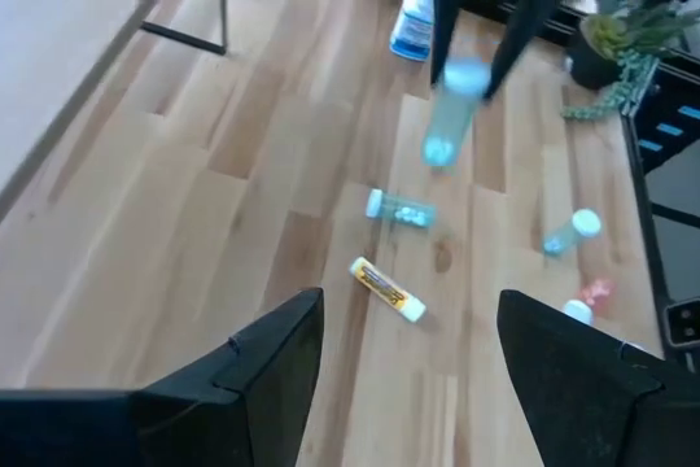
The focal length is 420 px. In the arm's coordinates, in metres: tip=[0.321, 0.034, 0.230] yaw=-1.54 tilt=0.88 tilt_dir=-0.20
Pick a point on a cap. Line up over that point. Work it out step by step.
Cap: at (583, 218)
Where the gripper would land: (312, 412)
Error right in the picture ≈ 0.240 m
Error up in the picture ≈ 0.172 m
Picture right, in the arm's axes = (cos(yaw), sin(yaw)) = (cos(-1.54), sin(-1.54)) = (0.031, -1.000)
Picture up, in the arm's axes = (-sin(yaw), cos(yaw)) = (1.000, 0.031)
Move = error right * picture right + error up * picture up = 0.240 * (0.031, -1.000) + 0.172 * (1.000, 0.031) = (0.179, -0.235) m
Goal = tip + move = (0.321, 0.034) + (0.179, -0.235) = (0.500, -0.201) m
Length of the move = sqrt(0.179^2 + (-0.235)^2) = 0.295 m
Already lined up (within 0.02 m)? 0.295 >= 0.02, so no
